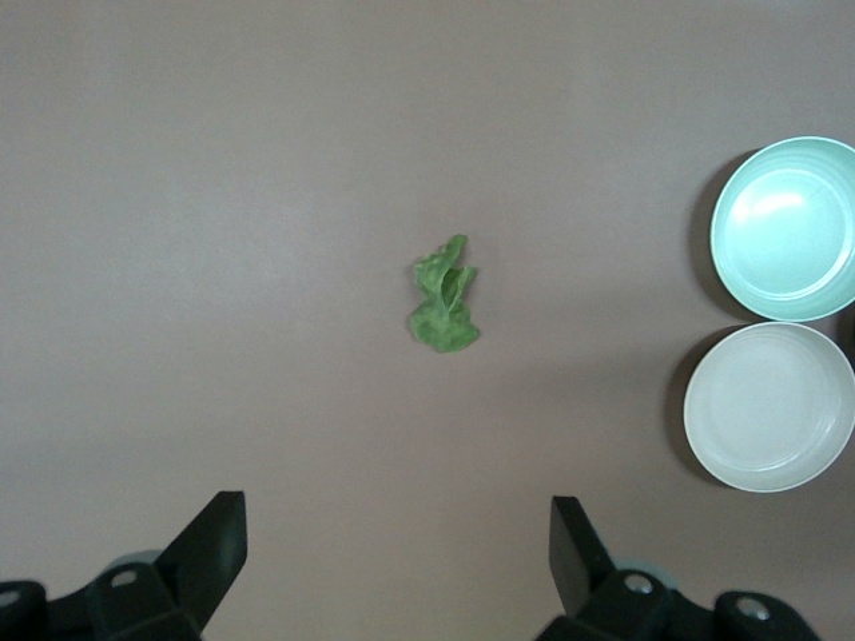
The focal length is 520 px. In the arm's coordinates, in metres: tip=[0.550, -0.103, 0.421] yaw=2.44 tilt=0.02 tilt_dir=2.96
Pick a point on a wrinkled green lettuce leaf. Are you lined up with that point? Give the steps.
Wrinkled green lettuce leaf: pixel (441, 323)
Going straight down, the gripper lands at: (418, 351)
Error right in the picture ~ 0.026 m
Error up in the picture ~ 0.033 m
Picture right, in the arm's axes = (cos(yaw), sin(yaw)) = (cos(2.44), sin(2.44)) = (-0.764, 0.645)
Picture up, in the arm's axes = (-sin(yaw), cos(yaw)) = (-0.645, -0.764)
Move = error right * picture right + error up * picture up = 0.026 * (-0.764, 0.645) + 0.033 * (-0.645, -0.764) = (-0.041, -0.008) m
Target = tip + move = (0.550, -0.103) + (-0.041, -0.008) = (0.509, -0.111) m
Distance to move = sqrt((-0.041)**2 + (-0.008)**2) = 0.042 m
Lined up (within 0.02 m)? 0.042 >= 0.02, so no
